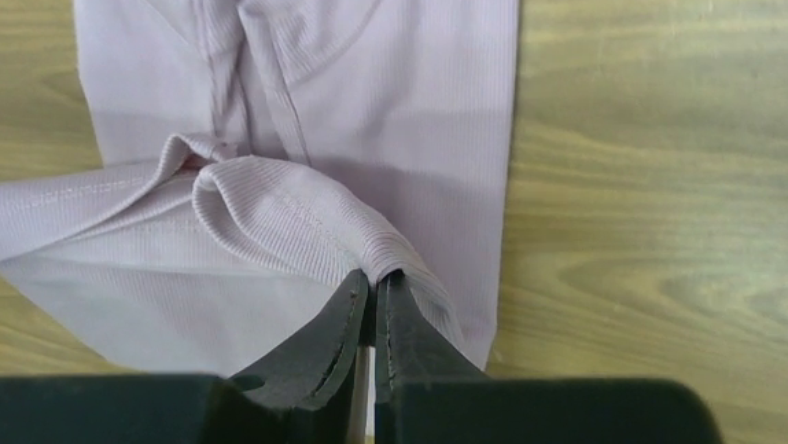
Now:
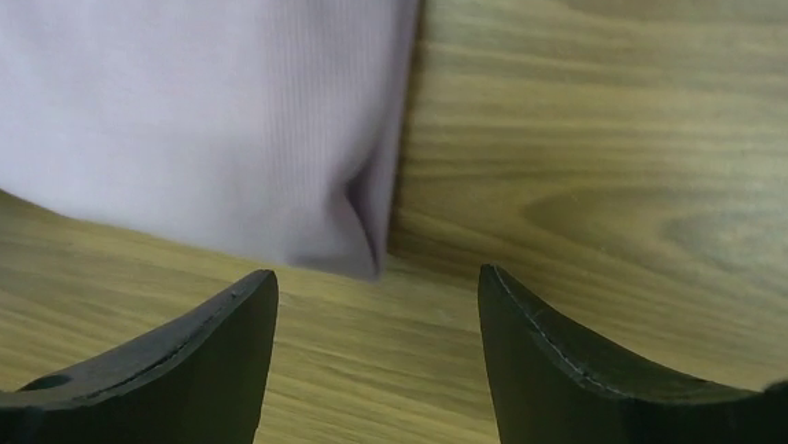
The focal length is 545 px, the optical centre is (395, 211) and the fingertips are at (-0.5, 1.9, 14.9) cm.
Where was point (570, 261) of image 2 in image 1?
[594, 311]
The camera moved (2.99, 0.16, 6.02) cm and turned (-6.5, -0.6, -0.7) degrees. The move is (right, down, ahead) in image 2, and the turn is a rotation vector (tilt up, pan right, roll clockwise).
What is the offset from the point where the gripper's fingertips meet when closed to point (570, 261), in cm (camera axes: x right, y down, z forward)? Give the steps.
Same point in image 1: (594, 311)
Lens distortion: small
Corrected for the turn = (594, 311) rotated by (6.5, 0.6, 0.7) degrees = (597, 251)
Parallax in x = 597 - 570 = 27 px
Pixels from centre = 597 - 395 = 202 px
Depth = (focal length * move right - pixels from centre * move ahead) / parallax = (545 * 2.99 - 202 * 6.02) / 27 = (1629.55 - 1216.04) / 27 = 413.51 / 27 = 15.3 cm
Right of the camera = (x - centre x) * depth / focal length = (570 - 395) * 15.3 / 545 = 4.9 cm
Down from the camera = (y - centre y) * depth / focal length = (261 - 211) * 15.3 / 545 = 1.4 cm
Offset = (right, down, depth) - fingertips = (4.9, 1.4, 15.3) - (-0.5, 1.9, 14.9) = (5.4, -0.5, 0.4) cm
Would closing now pinch that exact spot? no
